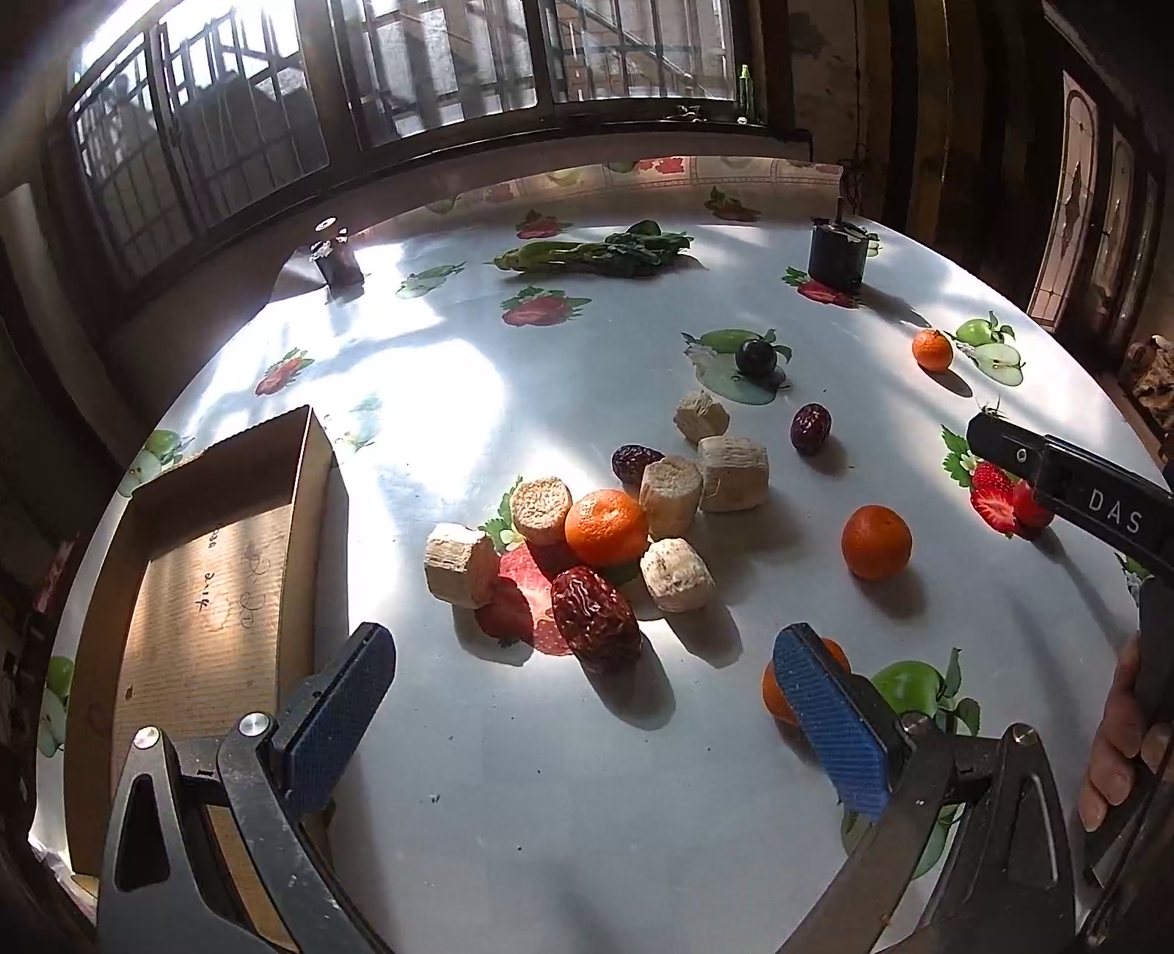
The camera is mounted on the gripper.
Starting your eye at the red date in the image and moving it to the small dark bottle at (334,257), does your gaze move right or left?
left
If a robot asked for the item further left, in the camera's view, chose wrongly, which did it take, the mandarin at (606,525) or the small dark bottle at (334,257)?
the mandarin
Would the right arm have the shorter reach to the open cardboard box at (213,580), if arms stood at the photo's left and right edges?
no
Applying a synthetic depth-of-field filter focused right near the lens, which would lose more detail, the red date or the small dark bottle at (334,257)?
the small dark bottle
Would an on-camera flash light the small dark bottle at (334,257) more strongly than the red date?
no
